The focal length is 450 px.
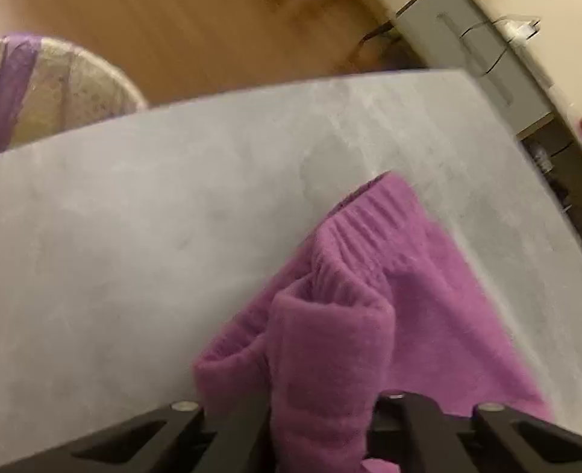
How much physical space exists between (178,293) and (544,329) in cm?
31.6

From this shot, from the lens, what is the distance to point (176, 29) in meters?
1.147

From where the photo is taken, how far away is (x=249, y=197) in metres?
0.206

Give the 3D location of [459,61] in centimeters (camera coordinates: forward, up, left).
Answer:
(142.0, 62.8, -57.7)

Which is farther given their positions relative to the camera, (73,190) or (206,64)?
(206,64)

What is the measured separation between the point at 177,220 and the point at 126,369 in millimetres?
64

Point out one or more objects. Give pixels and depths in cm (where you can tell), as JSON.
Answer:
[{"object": "grey matte tabletop", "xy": [91, 253], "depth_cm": 14.9}, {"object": "pale woven wicker basket", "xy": [2, 115]}, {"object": "ribbed elastic waistband", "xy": [364, 296]}]

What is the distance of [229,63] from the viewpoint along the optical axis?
3.953 feet

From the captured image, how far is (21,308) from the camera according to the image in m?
0.125

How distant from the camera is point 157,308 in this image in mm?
155

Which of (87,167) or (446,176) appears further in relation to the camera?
(446,176)

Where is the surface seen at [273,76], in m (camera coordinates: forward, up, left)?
(1.293, 0.482, 0.058)

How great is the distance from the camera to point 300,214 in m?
0.221

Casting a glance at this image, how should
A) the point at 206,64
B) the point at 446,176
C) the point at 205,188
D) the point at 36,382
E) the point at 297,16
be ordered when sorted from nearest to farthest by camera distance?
the point at 36,382
the point at 205,188
the point at 446,176
the point at 206,64
the point at 297,16

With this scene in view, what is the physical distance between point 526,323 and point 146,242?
296mm

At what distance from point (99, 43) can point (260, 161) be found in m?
0.982

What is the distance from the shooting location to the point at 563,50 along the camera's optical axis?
4.725ft

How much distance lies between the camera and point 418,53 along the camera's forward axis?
1.509 m
